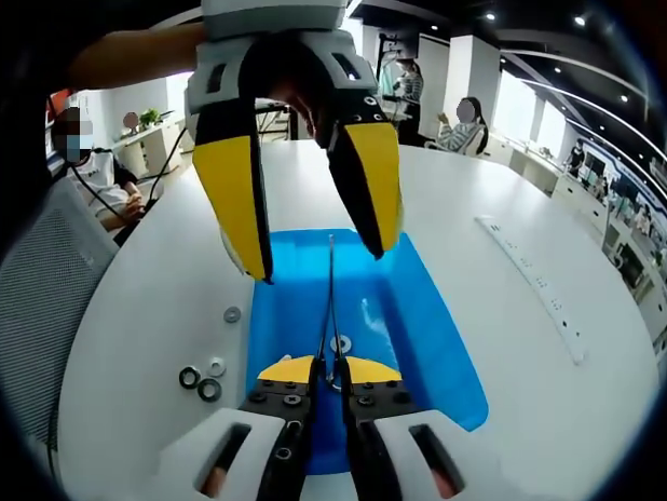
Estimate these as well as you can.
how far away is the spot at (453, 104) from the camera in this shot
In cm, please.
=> 297.1 cm
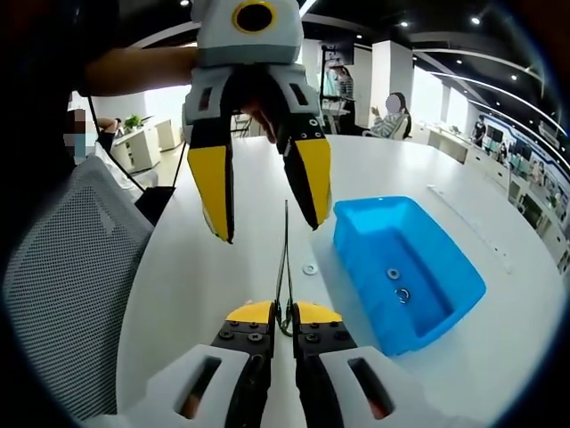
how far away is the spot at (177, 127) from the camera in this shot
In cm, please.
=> 331.0 cm
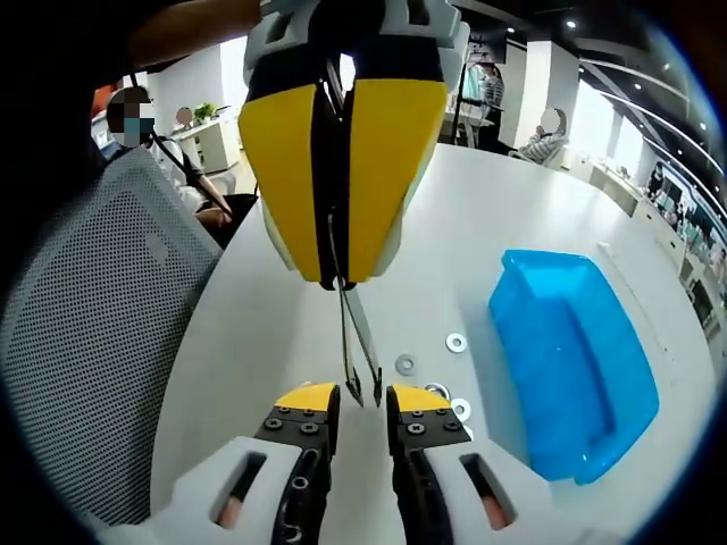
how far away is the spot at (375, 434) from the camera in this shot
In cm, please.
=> 11.7 cm
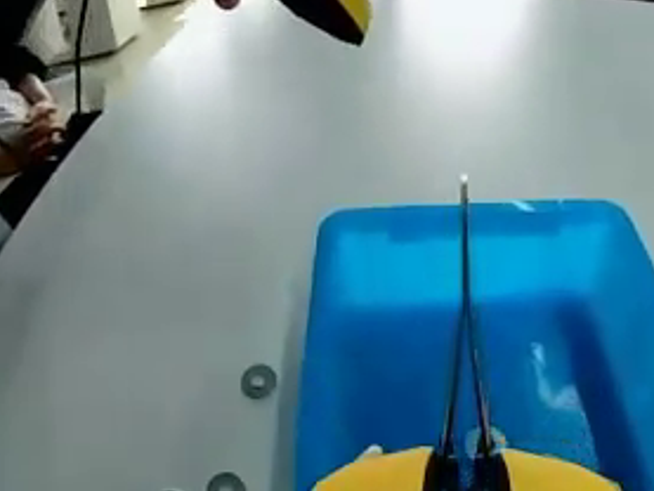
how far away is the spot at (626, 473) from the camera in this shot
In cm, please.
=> 13.9 cm
